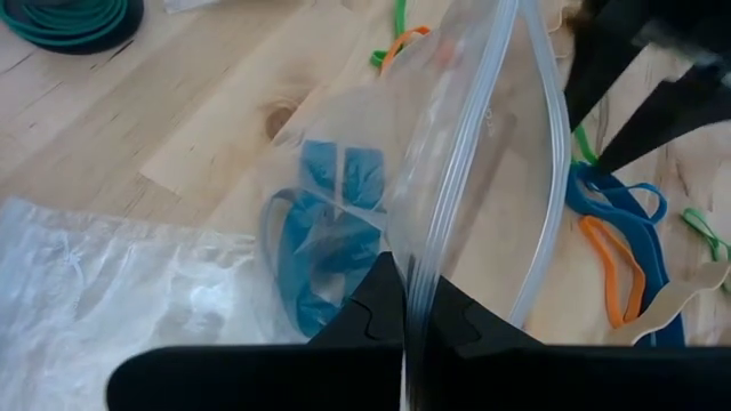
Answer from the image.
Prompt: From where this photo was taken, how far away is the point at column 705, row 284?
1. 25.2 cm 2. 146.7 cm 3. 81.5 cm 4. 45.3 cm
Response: 1

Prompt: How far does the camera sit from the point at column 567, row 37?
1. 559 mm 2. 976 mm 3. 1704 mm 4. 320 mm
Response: 4

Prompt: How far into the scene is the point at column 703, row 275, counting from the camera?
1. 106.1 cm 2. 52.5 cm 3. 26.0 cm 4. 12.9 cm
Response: 3

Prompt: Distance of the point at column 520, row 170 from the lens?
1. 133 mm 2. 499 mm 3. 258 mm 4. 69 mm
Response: 3

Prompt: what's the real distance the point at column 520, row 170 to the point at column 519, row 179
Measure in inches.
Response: 0.3 in

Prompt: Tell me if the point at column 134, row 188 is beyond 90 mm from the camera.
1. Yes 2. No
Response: 1

